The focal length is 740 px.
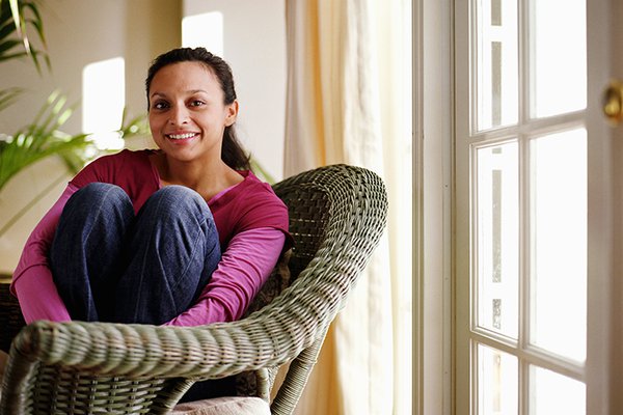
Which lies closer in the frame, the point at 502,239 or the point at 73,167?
the point at 502,239

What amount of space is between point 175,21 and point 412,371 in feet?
6.20

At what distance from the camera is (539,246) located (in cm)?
160

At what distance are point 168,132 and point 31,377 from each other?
83cm

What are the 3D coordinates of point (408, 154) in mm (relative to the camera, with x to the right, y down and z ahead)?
(292, -161, 2211)

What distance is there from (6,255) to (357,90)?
1733 mm

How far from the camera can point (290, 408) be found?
62.0 inches

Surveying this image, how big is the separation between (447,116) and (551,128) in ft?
1.77

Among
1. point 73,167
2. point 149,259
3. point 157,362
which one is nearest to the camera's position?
point 157,362

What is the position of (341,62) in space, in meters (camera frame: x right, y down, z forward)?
(0.09, -0.43, 2.16)

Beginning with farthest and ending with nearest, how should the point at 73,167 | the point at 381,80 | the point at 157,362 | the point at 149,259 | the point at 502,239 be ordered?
the point at 73,167
the point at 381,80
the point at 502,239
the point at 149,259
the point at 157,362

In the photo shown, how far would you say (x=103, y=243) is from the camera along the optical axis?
4.46 feet

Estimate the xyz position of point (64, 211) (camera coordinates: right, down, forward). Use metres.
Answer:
(-0.46, 0.01, 1.38)

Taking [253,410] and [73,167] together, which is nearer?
[253,410]

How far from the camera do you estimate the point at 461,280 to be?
197 cm

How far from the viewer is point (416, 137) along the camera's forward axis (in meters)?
2.06

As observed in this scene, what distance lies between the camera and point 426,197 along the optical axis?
2023 millimetres

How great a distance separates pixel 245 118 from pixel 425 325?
1.35m

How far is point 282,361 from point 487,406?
85 centimetres

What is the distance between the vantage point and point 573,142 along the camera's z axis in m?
1.45

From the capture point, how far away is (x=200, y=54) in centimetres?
183

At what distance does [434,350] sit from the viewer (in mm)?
2039

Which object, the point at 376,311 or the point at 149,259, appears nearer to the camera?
the point at 149,259
